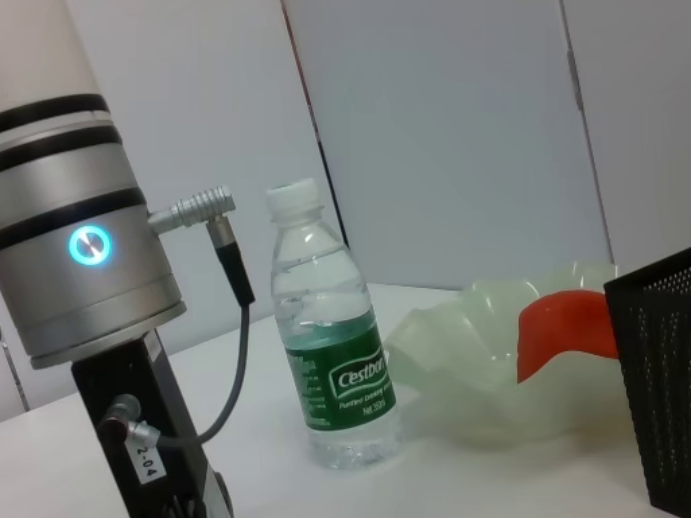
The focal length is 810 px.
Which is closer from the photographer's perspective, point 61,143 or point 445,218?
point 61,143

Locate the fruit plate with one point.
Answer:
[470, 373]

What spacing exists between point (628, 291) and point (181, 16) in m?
0.70

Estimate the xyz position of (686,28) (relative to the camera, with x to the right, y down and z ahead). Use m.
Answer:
(0.230, -0.155, 0.555)

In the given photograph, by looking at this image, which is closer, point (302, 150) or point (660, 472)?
point (660, 472)

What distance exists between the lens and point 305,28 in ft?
3.10

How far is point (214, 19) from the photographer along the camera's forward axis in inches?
36.58

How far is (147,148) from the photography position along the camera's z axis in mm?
901

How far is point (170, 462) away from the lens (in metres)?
0.33

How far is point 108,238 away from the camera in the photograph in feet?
1.02

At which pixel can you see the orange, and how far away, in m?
(566, 330), 0.472 m

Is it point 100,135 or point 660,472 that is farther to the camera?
point 660,472

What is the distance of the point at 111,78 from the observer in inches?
34.62

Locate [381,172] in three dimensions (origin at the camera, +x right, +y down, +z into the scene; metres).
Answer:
(0.041, -0.096, 0.910)

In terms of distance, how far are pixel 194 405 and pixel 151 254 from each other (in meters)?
0.41

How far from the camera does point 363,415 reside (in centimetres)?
48.9

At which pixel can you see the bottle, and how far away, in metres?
(330, 330), 0.481 metres

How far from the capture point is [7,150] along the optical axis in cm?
29.8

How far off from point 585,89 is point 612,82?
27mm

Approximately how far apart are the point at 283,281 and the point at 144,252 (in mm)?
176
